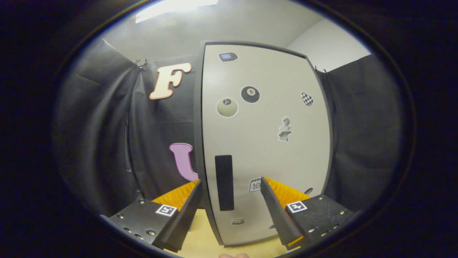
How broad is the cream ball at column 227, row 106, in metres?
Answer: 0.040 m
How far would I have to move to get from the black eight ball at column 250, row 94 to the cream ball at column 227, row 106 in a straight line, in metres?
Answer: 0.057 m
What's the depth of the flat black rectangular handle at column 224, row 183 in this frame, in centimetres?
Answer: 20.0 cm
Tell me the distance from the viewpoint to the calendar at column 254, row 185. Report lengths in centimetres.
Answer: 20.9 cm
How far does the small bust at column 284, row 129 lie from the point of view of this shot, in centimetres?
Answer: 22.6 cm
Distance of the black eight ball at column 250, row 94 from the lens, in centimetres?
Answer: 22.4 cm
